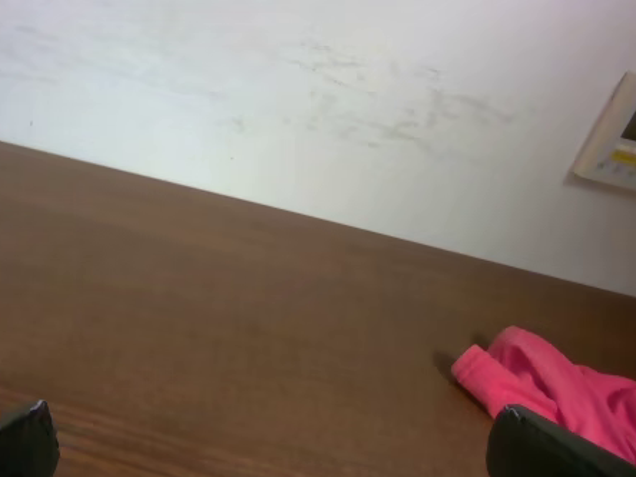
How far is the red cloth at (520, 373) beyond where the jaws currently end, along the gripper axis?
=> The red cloth at (520, 373) is 9.8 inches ahead.
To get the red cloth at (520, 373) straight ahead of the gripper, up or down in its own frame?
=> Go down.
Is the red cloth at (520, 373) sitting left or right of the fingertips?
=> Should be right.
